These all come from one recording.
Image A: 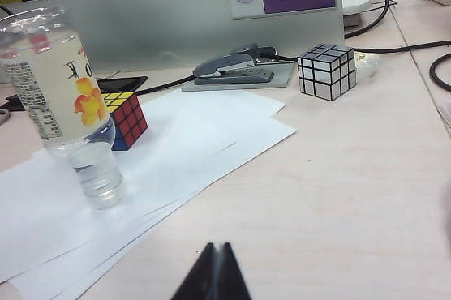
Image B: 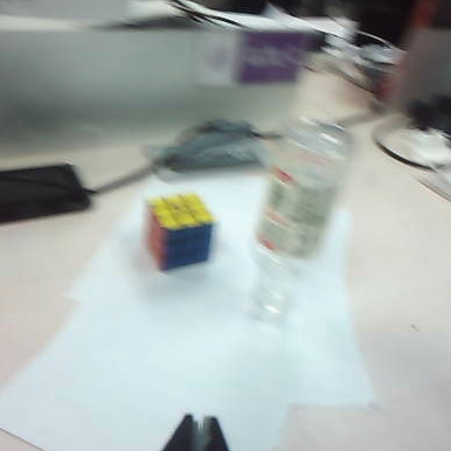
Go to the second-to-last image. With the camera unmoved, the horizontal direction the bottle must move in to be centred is right.
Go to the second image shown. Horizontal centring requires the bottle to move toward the left.
